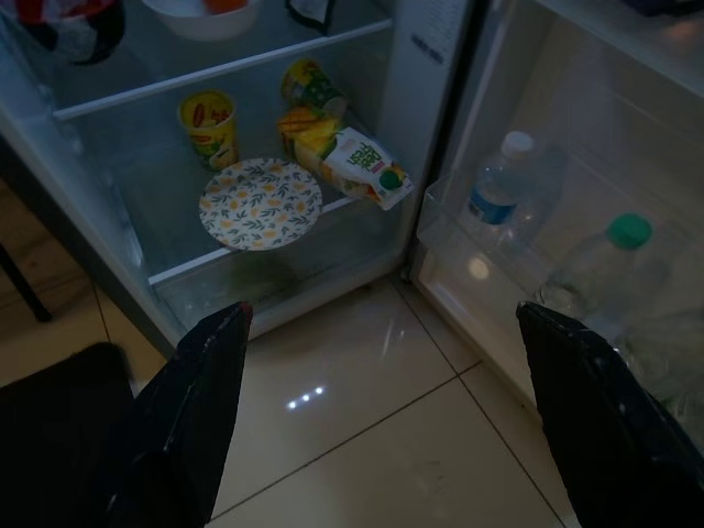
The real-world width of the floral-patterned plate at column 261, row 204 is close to 0.149 m.
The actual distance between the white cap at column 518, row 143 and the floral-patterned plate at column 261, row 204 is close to 0.303 m.
